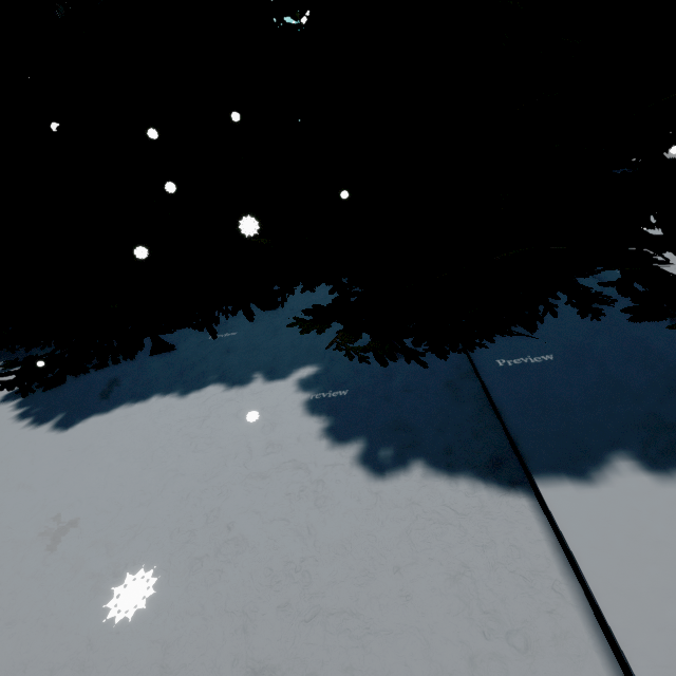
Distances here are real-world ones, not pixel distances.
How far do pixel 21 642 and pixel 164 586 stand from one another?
1.10 metres

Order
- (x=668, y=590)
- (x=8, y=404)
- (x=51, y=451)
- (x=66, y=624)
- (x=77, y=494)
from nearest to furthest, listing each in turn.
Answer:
1. (x=668, y=590)
2. (x=66, y=624)
3. (x=77, y=494)
4. (x=51, y=451)
5. (x=8, y=404)

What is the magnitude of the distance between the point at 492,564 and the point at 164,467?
3.57 meters

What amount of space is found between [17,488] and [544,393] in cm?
639

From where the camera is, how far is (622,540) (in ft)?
7.41

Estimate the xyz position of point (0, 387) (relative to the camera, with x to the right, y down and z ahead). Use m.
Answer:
(-6.50, 0.95, 6.51)

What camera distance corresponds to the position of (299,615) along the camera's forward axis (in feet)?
7.86

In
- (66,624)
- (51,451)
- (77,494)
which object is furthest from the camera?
(51,451)

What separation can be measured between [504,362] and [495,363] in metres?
0.10

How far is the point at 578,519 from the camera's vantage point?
2430 mm

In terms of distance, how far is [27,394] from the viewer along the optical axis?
6.56 metres

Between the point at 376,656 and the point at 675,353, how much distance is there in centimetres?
422

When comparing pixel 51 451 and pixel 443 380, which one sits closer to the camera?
pixel 443 380

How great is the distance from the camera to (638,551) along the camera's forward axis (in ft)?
7.18

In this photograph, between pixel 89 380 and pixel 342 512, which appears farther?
pixel 89 380

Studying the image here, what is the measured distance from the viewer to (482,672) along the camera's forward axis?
77.2 inches

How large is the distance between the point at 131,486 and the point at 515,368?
4.69 meters

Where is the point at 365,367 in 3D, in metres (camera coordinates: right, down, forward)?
(0.42, 0.43, 5.02)

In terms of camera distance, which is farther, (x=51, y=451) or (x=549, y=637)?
(x=51, y=451)

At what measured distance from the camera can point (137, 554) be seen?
309 centimetres

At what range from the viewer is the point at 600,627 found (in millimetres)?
2018

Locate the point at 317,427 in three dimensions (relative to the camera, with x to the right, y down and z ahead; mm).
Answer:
(-249, 1077, 4078)

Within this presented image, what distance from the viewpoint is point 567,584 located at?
7.30 ft
